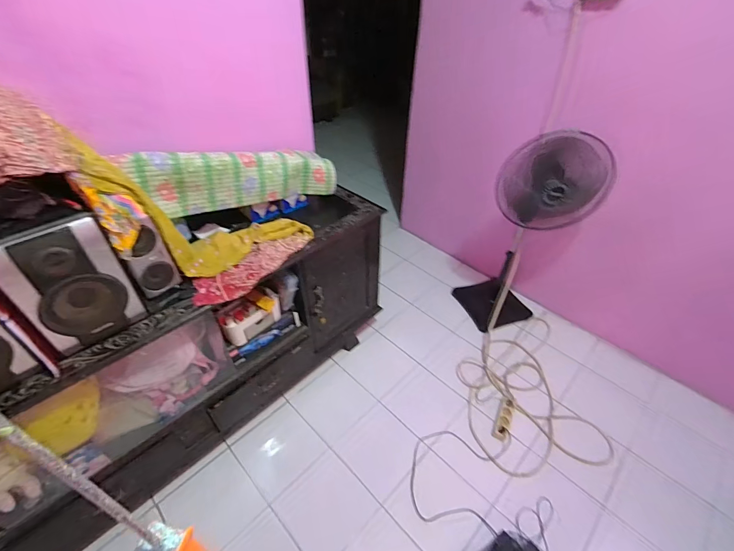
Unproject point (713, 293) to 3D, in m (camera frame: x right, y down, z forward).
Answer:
(1.172, 0.062, 1.197)

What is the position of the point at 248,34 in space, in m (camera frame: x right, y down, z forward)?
(-0.394, -0.801, 1.178)

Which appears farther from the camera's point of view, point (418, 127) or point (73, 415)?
point (418, 127)

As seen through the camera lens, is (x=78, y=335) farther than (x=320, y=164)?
No

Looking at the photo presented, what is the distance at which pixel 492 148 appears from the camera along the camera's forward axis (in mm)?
2025

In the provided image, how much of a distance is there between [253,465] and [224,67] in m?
1.672

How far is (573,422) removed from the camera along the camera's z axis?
5.088 feet

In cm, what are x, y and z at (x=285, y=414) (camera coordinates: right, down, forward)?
(-42.1, 71.7, 182.4)

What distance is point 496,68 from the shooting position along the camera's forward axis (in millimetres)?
1753

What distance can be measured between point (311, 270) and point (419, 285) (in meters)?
0.948

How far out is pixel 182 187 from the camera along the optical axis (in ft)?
3.562

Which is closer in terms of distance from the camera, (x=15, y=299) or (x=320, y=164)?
(x=15, y=299)

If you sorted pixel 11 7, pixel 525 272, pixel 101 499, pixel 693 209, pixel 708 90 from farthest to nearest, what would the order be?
pixel 525 272 > pixel 693 209 > pixel 708 90 > pixel 11 7 > pixel 101 499

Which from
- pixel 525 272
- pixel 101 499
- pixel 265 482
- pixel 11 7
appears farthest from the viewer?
pixel 525 272

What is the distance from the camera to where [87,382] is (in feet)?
3.212

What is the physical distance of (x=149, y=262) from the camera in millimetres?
991

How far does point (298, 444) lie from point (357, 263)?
1.027 metres

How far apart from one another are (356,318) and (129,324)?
92.5 centimetres

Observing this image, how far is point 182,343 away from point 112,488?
500 mm

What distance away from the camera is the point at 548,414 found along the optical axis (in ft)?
5.146

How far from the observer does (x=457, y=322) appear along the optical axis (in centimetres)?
194.0

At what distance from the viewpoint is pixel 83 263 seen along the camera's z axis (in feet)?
2.670

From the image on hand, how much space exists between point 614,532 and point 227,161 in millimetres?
1862
